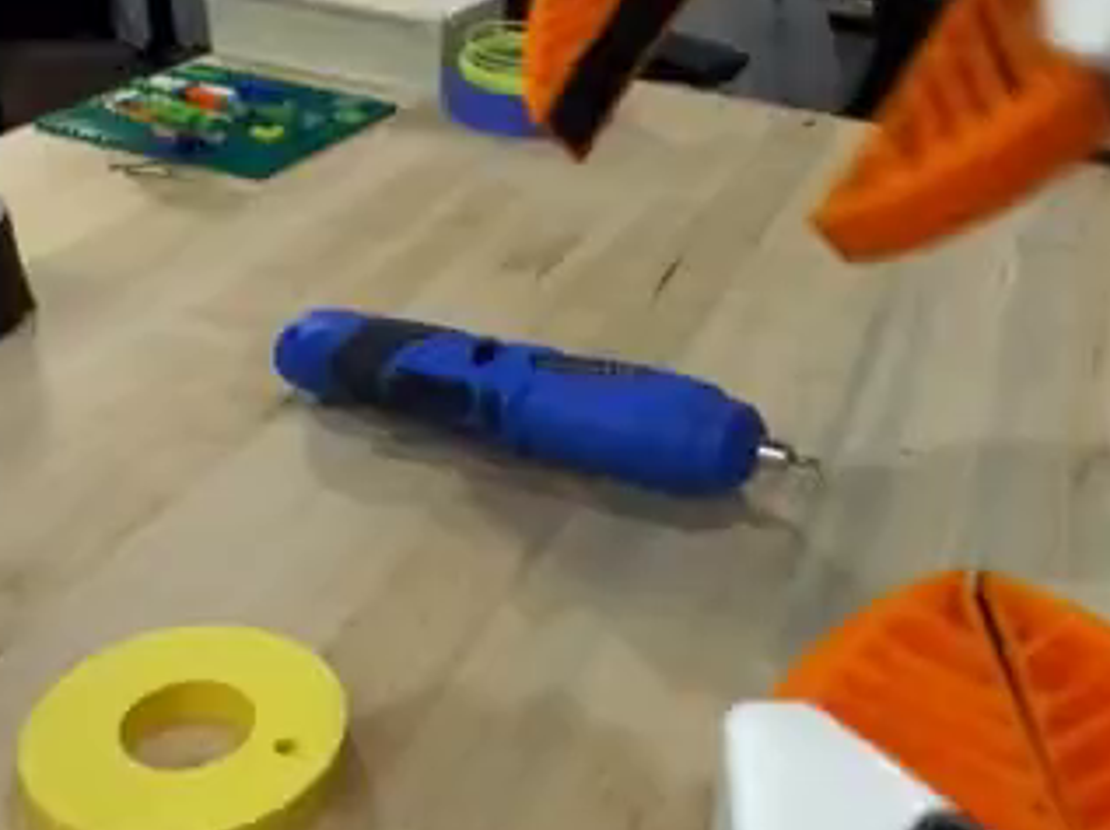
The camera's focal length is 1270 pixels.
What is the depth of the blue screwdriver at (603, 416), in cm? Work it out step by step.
True size: about 21.7 cm
Endpoints: (274, 341), (786, 459)
Size in pixels = sqrt((786 - 274)^2 + (459 - 341)^2) = 525 px
Depth = focal length * true size / size in pixels = 1270 * 21.7 / 525 = 52.5 cm
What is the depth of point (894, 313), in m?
0.672
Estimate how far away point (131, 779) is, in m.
0.346
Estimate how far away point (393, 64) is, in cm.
89.7
